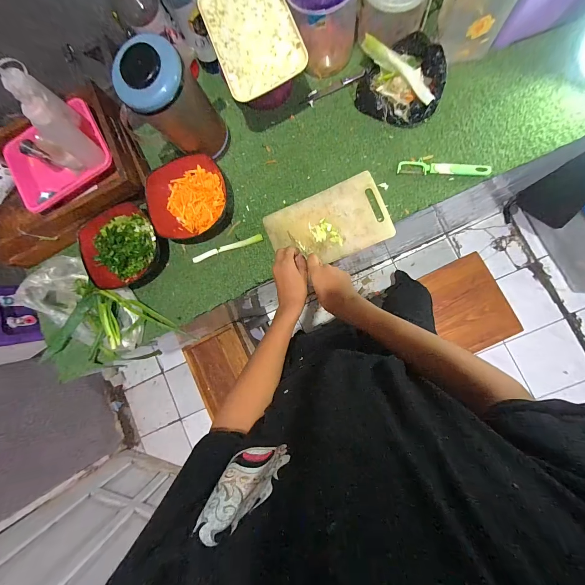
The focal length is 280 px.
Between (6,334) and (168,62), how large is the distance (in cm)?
138.2

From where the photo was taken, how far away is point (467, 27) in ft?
1.639

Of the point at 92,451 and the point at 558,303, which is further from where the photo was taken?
the point at 92,451

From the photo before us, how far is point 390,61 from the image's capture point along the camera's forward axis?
0.536 meters

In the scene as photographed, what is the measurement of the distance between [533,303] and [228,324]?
156.3cm

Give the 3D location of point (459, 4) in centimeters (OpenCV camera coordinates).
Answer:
(27.6, -47.6, 46.6)

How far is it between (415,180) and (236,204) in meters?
0.389

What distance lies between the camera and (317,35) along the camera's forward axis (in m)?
0.566

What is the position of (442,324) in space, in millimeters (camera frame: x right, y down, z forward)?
(699, 147, 1320)

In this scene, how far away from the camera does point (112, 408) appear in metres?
1.759

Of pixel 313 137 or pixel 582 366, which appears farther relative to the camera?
pixel 582 366

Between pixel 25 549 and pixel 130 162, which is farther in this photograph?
pixel 25 549

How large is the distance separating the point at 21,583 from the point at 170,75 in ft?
5.194

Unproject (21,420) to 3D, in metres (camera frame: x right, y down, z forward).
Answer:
(-1.314, 0.620, 1.370)

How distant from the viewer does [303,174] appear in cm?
62.2

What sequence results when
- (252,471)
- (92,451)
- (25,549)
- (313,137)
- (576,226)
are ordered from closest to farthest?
(252,471) < (313,137) < (25,549) < (576,226) < (92,451)

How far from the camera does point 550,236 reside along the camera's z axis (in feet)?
4.529

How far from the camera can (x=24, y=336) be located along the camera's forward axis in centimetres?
126.1

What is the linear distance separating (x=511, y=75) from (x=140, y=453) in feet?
7.726

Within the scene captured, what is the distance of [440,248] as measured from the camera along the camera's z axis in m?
1.549

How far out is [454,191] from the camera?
1.880ft

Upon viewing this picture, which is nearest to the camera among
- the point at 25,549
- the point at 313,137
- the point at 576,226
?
the point at 313,137

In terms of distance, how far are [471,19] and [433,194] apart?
0.938 ft
